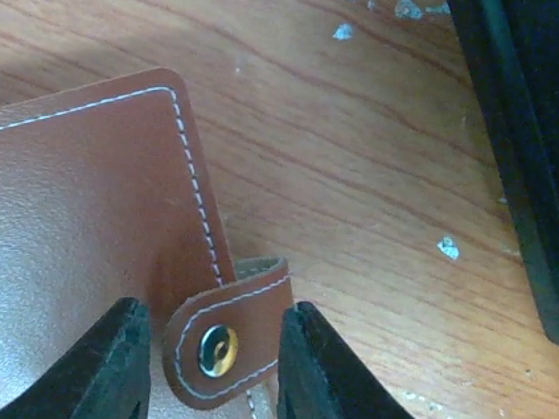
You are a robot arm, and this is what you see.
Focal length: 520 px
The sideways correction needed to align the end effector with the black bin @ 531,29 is five centimetres to the right.
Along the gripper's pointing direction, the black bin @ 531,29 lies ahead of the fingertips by two centimetres.
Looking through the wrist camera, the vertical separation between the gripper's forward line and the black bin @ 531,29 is five centimetres up.
